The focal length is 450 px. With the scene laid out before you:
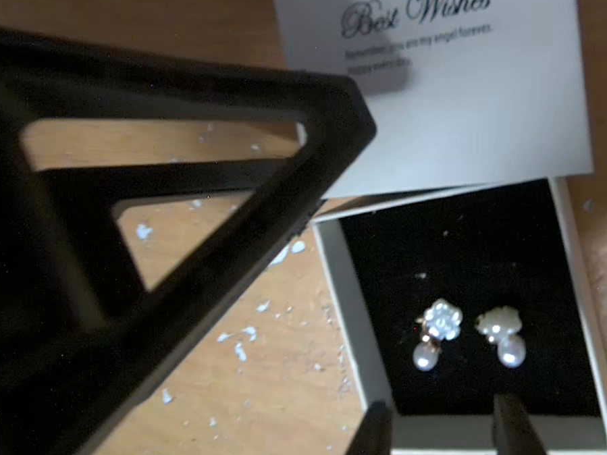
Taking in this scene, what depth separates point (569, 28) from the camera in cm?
8.5

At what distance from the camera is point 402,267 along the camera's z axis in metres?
0.146

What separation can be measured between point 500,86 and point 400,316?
8.1 centimetres

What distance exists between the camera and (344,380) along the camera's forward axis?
0.640 feet

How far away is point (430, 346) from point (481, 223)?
4.3 centimetres

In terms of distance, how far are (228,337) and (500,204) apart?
14.2cm

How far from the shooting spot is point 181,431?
0.854 feet

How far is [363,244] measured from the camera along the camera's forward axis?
0.150m

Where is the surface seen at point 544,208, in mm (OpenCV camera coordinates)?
(68, -4, 116)

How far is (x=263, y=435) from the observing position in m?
0.230

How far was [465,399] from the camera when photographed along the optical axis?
0.148m

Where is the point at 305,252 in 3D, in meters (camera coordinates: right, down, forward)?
(0.003, 0.008, 0.188)

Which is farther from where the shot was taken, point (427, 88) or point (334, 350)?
point (334, 350)

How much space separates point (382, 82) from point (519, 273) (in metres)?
0.067

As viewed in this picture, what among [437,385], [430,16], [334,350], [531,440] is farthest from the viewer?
[334,350]

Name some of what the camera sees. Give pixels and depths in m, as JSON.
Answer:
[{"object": "drawer-style jewelry box", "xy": [464, 258], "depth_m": 0.134}, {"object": "earrings", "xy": [439, 319], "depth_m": 0.143}]

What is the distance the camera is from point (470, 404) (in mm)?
148

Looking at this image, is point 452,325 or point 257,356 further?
point 257,356
